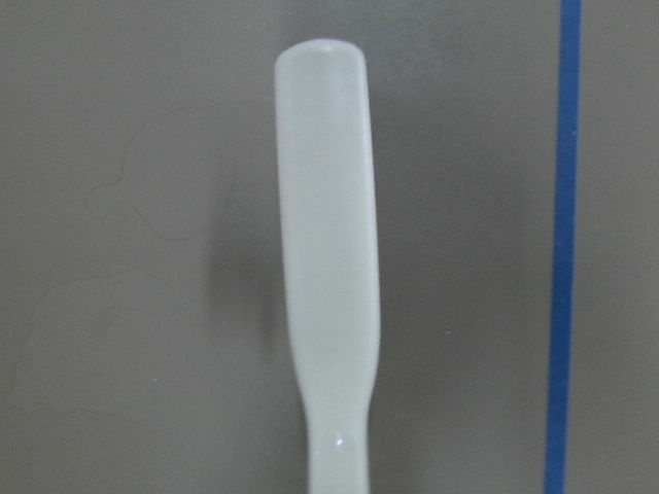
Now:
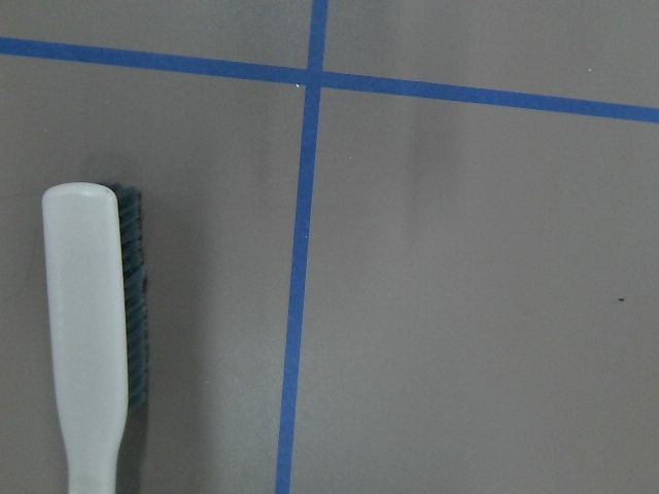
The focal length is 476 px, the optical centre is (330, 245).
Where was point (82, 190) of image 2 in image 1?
[323, 46]
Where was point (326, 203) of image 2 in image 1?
[599, 85]
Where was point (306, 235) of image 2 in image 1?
[573, 128]
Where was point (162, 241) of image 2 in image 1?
[386, 146]
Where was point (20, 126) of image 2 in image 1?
[219, 19]
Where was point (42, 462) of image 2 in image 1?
[242, 435]
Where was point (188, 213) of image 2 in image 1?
[419, 109]
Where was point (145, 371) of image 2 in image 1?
hidden
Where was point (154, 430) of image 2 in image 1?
[382, 395]
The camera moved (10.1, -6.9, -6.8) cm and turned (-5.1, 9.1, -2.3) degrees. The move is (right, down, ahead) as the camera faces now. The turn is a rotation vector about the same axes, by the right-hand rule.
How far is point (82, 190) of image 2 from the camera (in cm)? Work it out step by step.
Same point in image 1: (323, 46)
Lens distortion: small
With the camera's turn undone = (323, 46) rotated by (5.1, -9.1, 2.3) degrees = (254, -11)
Disparity in y = -11 − 190 = -201 px
Pixels from centre = -11 − 245 = -256 px
Depth = (focal length × move down − pixels from centre × move ahead) / disparity = (476 × (-6.9) − (-256) × (-6.8)) / (-201) = (-3284.4 − 1740.8) / (-201) = -5025.2 / (-201) = 25.0 cm
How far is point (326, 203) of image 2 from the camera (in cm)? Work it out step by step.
Same point in image 1: (599, 85)
Lens distortion: small
With the camera's turn undone = (599, 85) rotated by (5.1, -9.1, 2.3) degrees = (520, 59)
Disparity in x = 520 − 326 = 194 px
Pixels from centre = 520 − 330 = 190 px
Depth = (focal length × move right − pixels from centre × move ahead) / disparity = (476 × 10.1 − 190 × (-6.8)) / 194 = (4807.6 − (-1292)) / 194 = 6099.6 / 194 = 31.4 cm
